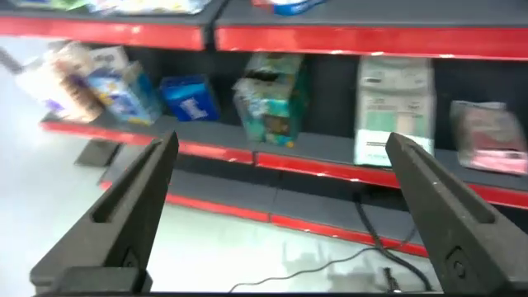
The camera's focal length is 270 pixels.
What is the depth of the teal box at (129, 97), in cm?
78.5
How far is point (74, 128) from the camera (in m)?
0.971
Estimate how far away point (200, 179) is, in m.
1.151
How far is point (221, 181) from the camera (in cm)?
113.2
